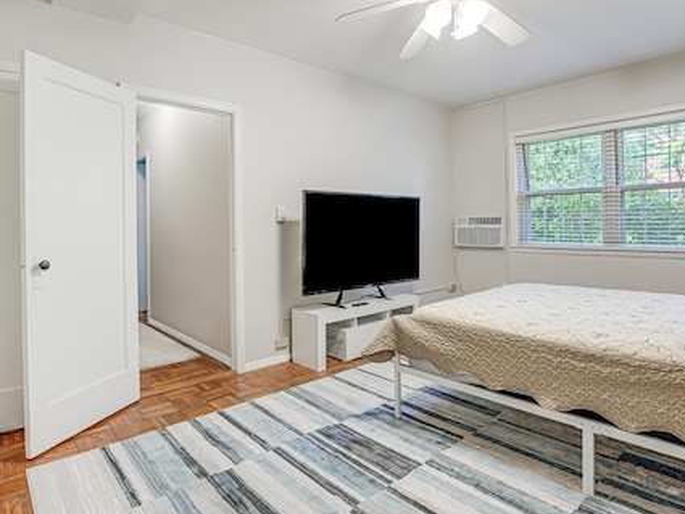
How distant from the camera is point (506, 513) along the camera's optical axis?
1.74 metres

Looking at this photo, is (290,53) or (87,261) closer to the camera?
(87,261)

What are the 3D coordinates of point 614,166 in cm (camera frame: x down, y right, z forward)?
(-84, 250, 399)

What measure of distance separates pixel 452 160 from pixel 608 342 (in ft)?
11.7

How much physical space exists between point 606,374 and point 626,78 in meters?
3.18

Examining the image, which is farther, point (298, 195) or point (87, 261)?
point (298, 195)

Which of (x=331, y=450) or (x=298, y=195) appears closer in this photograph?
(x=331, y=450)

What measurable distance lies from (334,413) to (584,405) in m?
1.32

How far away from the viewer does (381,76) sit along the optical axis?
12.9 feet

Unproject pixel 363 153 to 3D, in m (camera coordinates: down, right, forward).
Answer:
(-1.00, 0.20, 4.10)

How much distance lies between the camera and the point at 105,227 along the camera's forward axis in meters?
2.50

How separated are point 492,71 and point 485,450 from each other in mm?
3118

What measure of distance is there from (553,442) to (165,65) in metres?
3.17

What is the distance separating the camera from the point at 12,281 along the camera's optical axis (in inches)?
92.8

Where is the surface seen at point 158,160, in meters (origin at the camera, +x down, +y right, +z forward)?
(-1.08, -2.03, 4.70)

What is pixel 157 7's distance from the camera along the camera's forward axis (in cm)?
257

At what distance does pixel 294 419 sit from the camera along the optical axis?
254 centimetres

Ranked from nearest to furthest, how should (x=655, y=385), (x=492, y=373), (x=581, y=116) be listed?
(x=655, y=385), (x=492, y=373), (x=581, y=116)

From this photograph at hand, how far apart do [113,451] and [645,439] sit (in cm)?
233

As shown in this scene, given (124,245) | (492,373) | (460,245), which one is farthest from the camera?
(460,245)

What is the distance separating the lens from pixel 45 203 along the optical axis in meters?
2.13

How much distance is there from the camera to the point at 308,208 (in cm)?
332

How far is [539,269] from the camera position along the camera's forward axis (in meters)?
4.47
